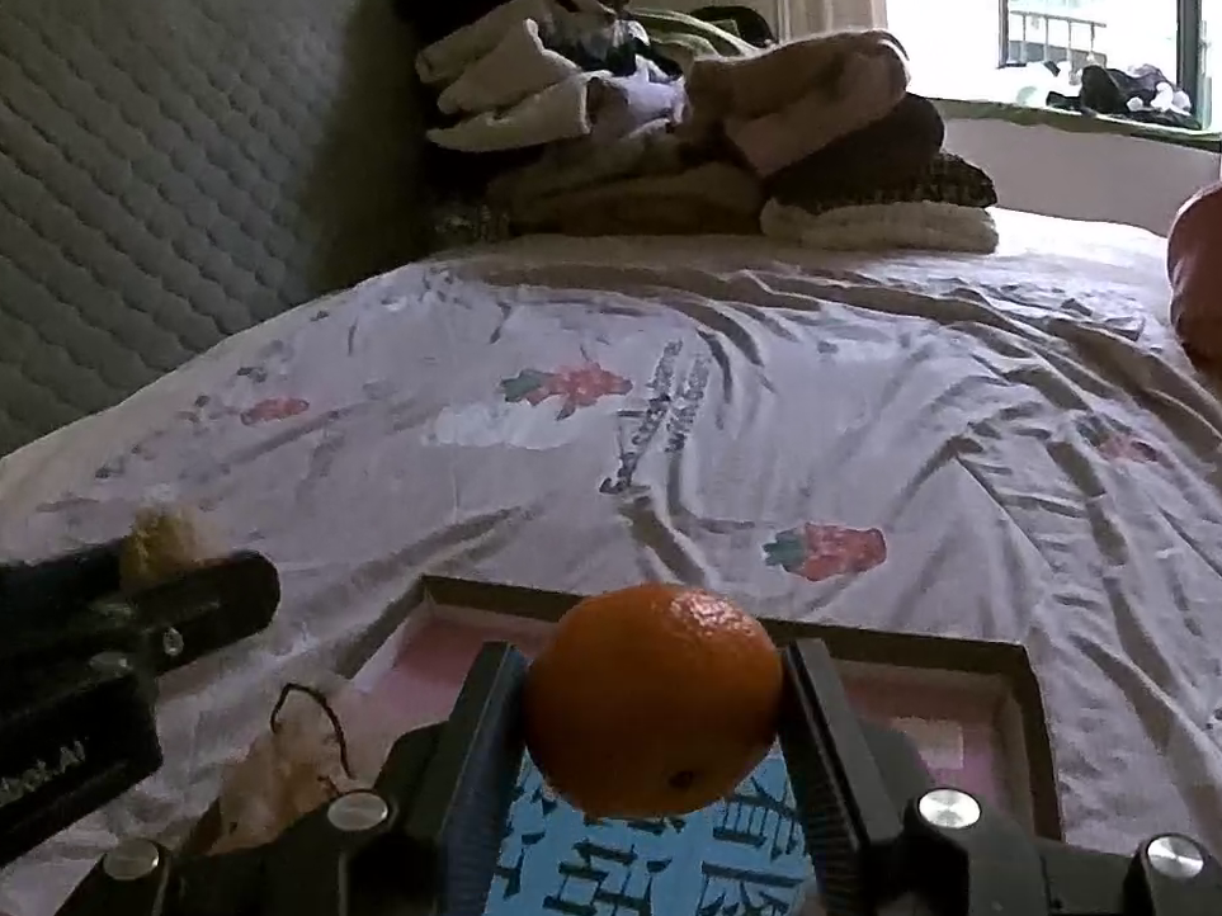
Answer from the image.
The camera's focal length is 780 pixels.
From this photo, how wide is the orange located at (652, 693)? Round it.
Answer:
4cm.
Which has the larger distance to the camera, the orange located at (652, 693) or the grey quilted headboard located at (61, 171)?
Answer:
The grey quilted headboard.
